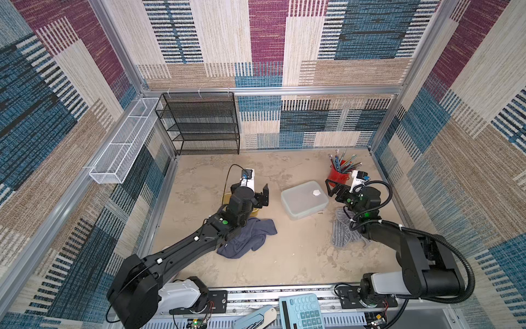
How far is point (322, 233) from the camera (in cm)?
91.3
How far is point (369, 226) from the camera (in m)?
0.659
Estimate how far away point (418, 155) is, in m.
0.900
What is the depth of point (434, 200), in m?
0.821
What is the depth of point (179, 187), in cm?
107.9
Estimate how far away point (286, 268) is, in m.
0.822
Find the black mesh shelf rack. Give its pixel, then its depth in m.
(193, 123), 1.113 m
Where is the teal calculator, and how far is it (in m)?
(295, 309), 0.715 m
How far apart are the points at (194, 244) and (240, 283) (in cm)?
38.5
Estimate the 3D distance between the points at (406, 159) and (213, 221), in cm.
92.1
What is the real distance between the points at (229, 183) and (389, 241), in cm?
75.0
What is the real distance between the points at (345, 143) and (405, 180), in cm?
38.3
